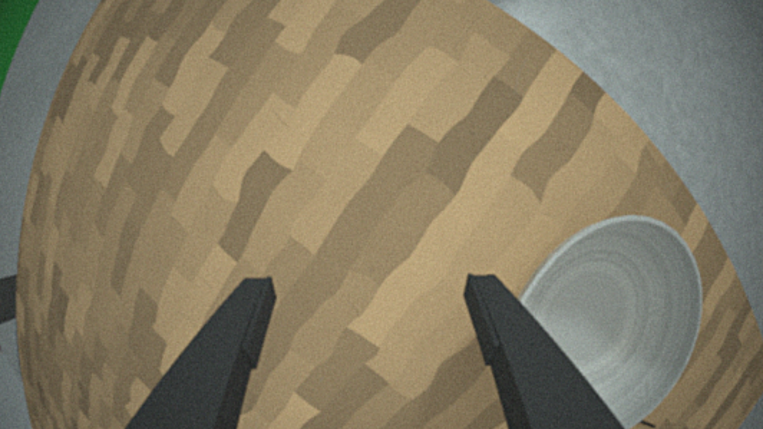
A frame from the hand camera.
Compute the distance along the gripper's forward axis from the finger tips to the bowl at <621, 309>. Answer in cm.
6.6 cm.

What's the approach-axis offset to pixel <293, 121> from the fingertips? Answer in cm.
16.9 cm.

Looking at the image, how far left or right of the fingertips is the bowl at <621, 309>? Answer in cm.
Right: 21.0 cm.

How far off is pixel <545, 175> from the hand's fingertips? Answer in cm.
18.0 cm.

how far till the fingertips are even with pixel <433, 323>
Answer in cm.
8.9 cm.

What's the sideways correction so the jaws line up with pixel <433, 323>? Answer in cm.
Right: 4.9 cm.

